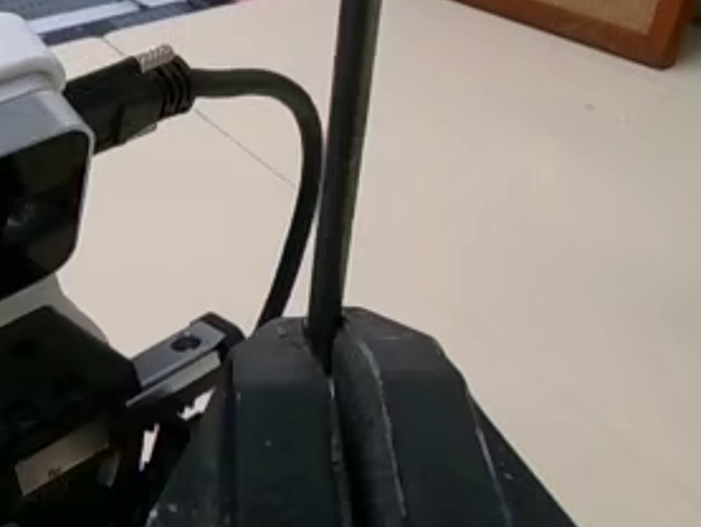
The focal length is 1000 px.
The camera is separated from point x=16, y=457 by 16 cm.
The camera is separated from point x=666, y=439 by 40 cm.
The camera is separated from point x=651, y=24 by 70 cm.
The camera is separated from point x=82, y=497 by 17 cm.
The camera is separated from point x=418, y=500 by 7 cm.
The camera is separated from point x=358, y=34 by 9 cm.
